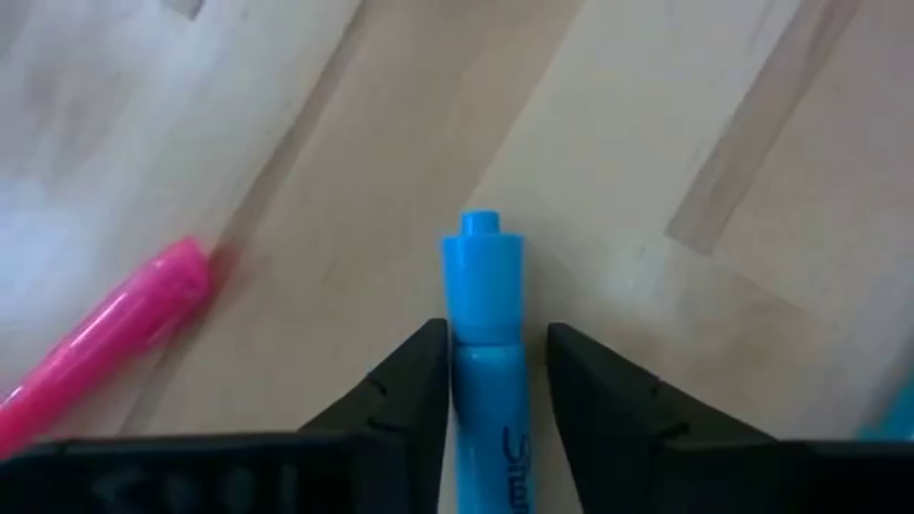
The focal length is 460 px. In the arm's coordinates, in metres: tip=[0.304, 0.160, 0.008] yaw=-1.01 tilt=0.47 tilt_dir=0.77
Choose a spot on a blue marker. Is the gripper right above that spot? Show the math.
Blue marker: pixel (480, 286)
Going straight down, the gripper lands at: (503, 341)
Offset right in the picture ≈ -0.003 m
Offset up in the picture ≈ 0.012 m
Picture right, in the arm's axes = (cos(yaw), sin(yaw)) = (cos(-1.01), sin(-1.01)) = (0.532, -0.847)
Picture up, in the arm's axes = (-sin(yaw), cos(yaw)) = (0.847, 0.532)
Move = offset right × picture right + offset up × picture up = -0.003 × (0.532, -0.847) + 0.012 × (0.847, 0.532) = (0.009, 0.009) m
Target = tip + move = (0.304, 0.160) + (0.009, 0.009) = (0.313, 0.169) m
Length of the move = √(0.009² + 0.009²) = 0.013 m
Lined up (within 0.02 m)? 0.013 < 0.02, so yes
